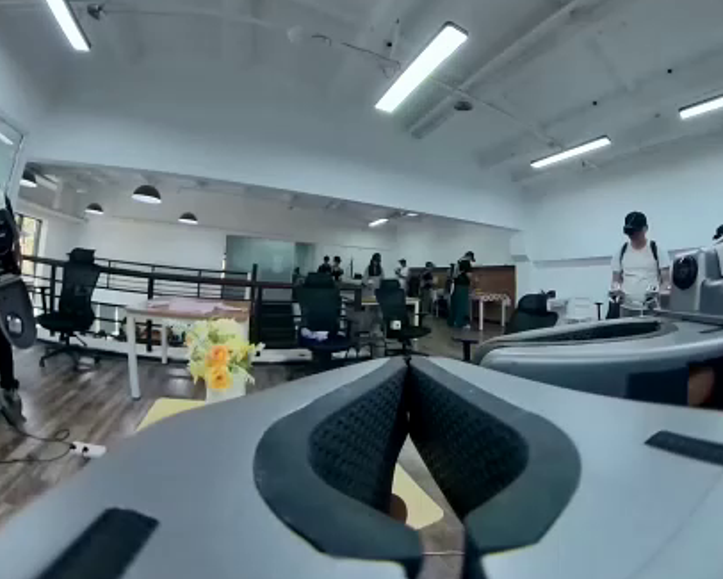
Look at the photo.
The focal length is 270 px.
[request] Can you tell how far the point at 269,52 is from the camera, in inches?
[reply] 105.8 in
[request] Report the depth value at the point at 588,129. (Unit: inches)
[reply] 116.4 in
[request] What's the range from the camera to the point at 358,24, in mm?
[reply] 2135 mm
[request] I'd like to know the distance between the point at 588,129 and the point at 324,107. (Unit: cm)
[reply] 445.3 cm
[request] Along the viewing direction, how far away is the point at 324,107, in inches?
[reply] 139.0 in
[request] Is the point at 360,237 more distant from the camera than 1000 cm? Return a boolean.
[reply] False
